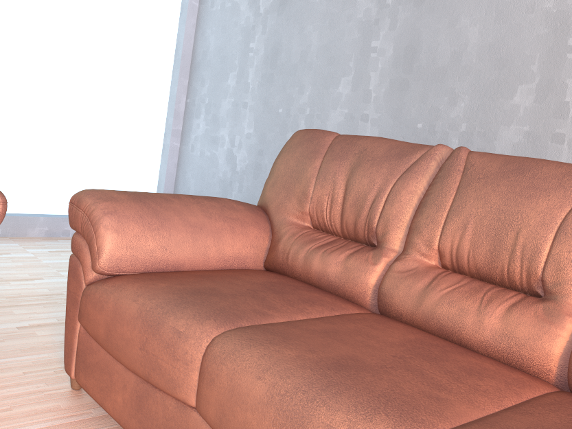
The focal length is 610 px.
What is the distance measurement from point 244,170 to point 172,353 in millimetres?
2669

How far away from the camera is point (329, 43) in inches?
139

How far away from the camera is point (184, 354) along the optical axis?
1445 mm

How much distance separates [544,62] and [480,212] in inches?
49.8

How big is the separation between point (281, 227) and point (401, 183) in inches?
19.0

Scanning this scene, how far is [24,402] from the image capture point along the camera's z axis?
1.83 m

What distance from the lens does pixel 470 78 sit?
2.87m

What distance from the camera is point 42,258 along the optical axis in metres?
3.51

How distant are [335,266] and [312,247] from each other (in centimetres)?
14

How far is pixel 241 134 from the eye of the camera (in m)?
4.10

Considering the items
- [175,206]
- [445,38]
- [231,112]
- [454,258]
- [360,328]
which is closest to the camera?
[360,328]

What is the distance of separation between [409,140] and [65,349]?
76.7 inches

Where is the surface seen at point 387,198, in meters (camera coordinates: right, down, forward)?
(0.32, -0.05, 1.92)

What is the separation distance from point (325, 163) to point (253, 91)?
200cm

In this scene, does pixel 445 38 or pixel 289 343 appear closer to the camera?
pixel 289 343

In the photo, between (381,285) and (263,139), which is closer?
(381,285)

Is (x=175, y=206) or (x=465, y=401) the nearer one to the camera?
(x=465, y=401)

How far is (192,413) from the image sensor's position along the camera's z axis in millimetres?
1437

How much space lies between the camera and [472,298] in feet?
5.22

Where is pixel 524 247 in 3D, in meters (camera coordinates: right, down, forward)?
(0.61, 0.08, 1.58)

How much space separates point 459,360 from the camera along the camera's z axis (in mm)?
1447

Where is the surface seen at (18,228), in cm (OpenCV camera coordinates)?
(-176, 9, 394)

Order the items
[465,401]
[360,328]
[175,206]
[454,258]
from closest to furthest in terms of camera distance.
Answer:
[465,401]
[360,328]
[454,258]
[175,206]
